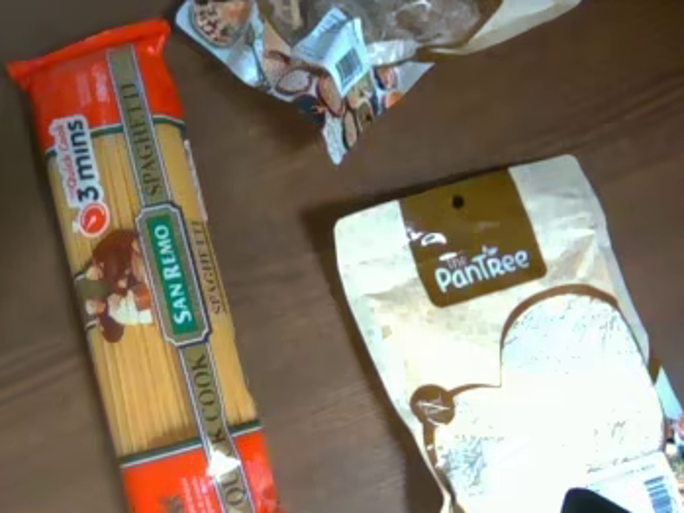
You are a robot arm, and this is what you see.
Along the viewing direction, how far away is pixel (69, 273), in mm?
Approx. 366 mm
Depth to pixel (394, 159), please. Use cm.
Approx. 39.6 cm
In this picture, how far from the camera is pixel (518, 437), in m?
Approx. 0.348 m
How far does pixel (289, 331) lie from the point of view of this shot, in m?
Approx. 0.369 m
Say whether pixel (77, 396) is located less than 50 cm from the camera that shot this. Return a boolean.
True
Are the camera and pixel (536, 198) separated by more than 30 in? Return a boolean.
False
